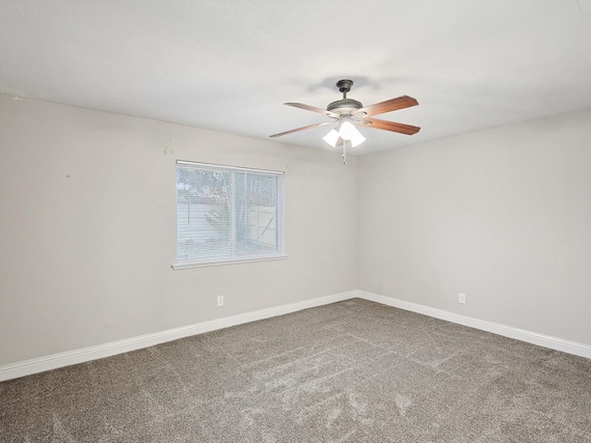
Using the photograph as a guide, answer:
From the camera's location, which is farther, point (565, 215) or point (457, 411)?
point (565, 215)

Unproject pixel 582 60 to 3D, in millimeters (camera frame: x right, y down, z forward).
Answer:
(1872, -1051, 2057)

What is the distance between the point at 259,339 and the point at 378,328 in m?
1.42

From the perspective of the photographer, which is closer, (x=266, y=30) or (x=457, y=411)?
(x=266, y=30)

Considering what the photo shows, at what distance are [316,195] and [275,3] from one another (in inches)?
132

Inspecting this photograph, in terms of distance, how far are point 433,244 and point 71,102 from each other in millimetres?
4301

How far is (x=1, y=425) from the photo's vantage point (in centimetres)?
213

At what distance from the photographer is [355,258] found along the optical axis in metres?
5.29

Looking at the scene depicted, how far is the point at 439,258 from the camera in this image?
13.8 ft

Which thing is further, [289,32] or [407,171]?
[407,171]

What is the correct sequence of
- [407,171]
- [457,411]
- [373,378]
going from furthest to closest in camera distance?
[407,171], [373,378], [457,411]

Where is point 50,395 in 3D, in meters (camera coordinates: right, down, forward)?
(-1.83, 1.31, 2.47)

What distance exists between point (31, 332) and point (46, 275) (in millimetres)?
488

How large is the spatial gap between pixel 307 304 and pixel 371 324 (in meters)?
1.04

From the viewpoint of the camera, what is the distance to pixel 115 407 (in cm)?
231

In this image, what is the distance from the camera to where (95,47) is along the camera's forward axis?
6.45 feet

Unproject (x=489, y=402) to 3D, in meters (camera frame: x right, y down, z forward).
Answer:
(1.40, 1.30, 2.29)

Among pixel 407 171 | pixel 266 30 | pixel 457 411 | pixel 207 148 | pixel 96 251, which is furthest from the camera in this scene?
pixel 407 171

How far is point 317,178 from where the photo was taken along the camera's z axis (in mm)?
4813

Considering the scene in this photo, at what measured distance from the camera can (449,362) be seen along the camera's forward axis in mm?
2917

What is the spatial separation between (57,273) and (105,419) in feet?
4.72

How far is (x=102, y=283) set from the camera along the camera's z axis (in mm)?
3159

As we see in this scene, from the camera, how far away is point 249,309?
13.6ft
